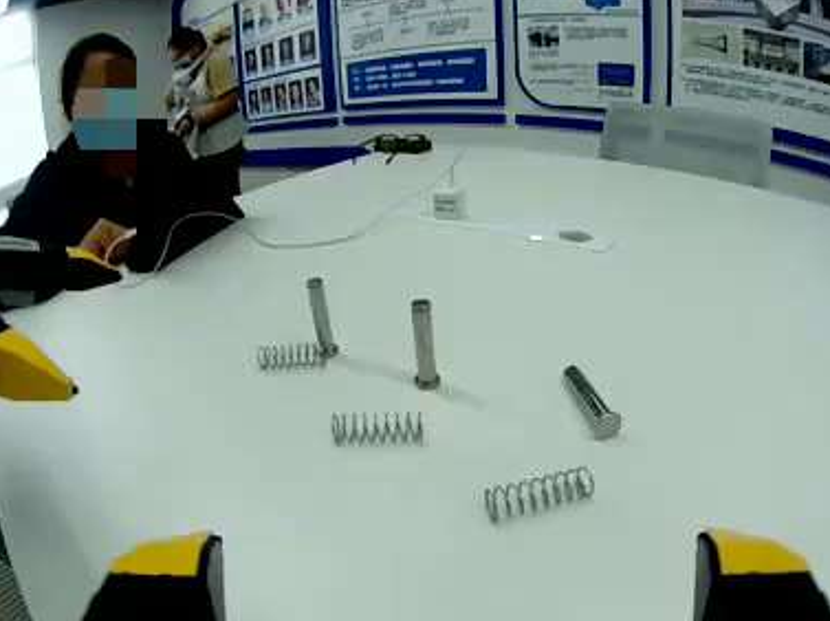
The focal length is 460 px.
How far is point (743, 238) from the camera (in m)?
0.543
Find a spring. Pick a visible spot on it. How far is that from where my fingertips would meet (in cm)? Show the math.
Where the fingertips would meet: pixel (475, 534), depth ≈ 12.5 cm
Spring: pixel (353, 428), depth ≈ 25.1 cm
Forward = object depth - fingertip depth = 25.1 - 12.5 = 12.6 cm
Right of the fingertips ≈ -6.5 cm
Down from the fingertips ≈ -0.2 cm
Straight-line distance = √(forward² + right² + down²) = √(12.6² + (-6.5)² + (-0.2)²) = 14.2 cm
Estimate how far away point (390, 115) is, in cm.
264.4
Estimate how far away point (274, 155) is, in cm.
336.7
